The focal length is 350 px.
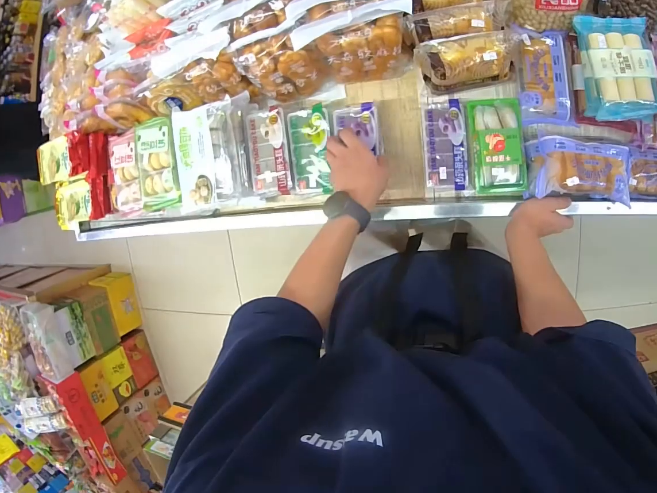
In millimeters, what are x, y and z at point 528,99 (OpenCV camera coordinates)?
(333, -250, 487)

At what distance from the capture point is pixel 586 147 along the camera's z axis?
0.432 meters

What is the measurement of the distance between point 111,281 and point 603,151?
7.504 ft

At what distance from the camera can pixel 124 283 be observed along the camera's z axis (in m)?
1.881

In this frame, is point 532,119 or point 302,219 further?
point 302,219

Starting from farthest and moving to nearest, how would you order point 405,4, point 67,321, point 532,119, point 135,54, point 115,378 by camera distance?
point 115,378 → point 67,321 → point 135,54 → point 532,119 → point 405,4

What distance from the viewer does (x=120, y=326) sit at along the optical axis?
183.6 centimetres

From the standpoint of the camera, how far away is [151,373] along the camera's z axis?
2060 millimetres

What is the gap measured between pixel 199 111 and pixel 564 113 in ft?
2.116

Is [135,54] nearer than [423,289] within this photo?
No

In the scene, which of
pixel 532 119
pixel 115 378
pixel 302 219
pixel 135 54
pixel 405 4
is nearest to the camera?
pixel 405 4

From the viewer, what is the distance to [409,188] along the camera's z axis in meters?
0.639

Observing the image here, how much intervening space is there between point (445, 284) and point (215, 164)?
17.59 inches

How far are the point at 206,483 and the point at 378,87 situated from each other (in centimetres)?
65.4

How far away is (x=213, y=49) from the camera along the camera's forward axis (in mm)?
521

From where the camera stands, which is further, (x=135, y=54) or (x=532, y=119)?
(x=135, y=54)

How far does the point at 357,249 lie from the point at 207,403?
0.496m

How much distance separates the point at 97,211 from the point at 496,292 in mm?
896

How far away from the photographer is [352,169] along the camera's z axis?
0.512 m

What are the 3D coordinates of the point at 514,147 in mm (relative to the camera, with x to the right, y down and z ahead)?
(300, -163, 500)

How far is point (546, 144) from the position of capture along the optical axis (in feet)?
1.552

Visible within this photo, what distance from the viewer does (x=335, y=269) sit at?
45.8 cm

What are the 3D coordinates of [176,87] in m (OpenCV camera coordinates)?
(-0.321, -0.329, 0.632)
